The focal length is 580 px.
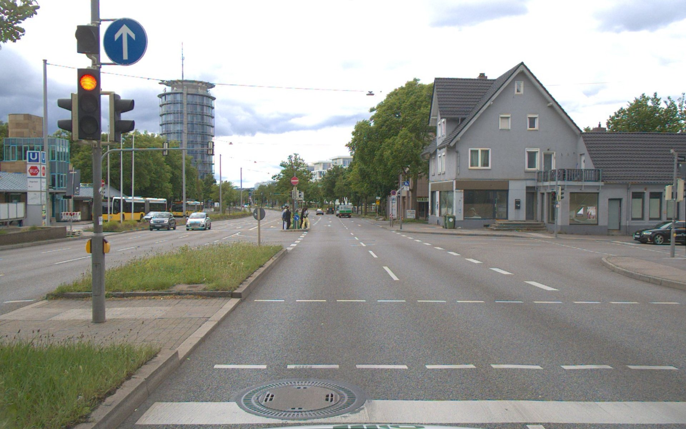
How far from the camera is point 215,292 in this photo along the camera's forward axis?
9747mm

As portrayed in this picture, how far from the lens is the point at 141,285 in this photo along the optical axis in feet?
33.0

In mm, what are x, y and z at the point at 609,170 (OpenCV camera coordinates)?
(18452, -2744, 40823)

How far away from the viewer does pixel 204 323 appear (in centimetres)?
764

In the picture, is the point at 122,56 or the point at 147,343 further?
the point at 122,56

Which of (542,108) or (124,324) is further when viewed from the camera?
(542,108)

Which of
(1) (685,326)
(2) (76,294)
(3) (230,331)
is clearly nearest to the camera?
(3) (230,331)

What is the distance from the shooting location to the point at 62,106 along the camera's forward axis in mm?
7428

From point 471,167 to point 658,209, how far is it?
521 inches

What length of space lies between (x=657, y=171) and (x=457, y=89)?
1642 centimetres

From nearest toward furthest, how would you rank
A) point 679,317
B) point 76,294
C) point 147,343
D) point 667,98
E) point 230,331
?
point 147,343 < point 230,331 < point 679,317 < point 76,294 < point 667,98

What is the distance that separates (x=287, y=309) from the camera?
9016 mm

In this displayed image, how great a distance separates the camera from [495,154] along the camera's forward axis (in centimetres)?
4391

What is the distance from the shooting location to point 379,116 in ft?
203

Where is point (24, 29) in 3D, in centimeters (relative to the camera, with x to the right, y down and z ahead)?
(-202, -108, 359)

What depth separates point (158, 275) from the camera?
10.8 meters

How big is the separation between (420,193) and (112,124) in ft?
224

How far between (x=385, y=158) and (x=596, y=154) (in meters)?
22.3

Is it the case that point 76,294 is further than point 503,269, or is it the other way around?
point 503,269

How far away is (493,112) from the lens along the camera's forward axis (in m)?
43.9

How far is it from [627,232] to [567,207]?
14.9ft

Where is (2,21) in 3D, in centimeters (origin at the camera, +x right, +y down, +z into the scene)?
(-205, -107, 342)

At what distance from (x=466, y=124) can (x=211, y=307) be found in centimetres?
3693
